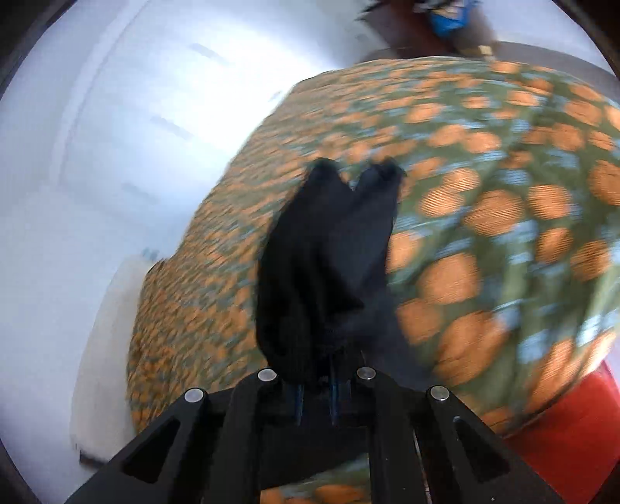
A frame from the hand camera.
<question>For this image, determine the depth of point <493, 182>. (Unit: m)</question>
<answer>Close to 0.171 m.</answer>
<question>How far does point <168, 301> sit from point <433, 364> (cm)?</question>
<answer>Looks like 151.3 cm.</answer>
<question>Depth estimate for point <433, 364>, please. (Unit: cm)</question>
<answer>Somewhere near 15.9 cm.</answer>
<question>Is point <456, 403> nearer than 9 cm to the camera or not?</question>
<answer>Yes</answer>
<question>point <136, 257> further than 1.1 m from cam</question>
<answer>Yes</answer>
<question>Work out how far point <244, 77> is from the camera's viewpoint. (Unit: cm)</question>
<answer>Somewhere near 165.9 cm.</answer>
